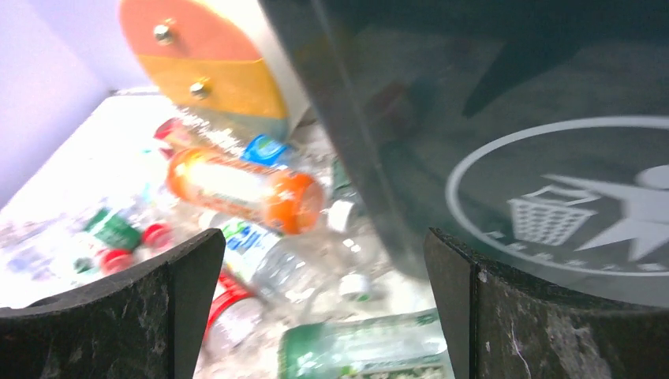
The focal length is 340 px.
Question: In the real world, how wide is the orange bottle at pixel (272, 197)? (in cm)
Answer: 5.8 centimetres

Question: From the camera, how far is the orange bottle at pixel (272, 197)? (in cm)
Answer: 33.0 centimetres

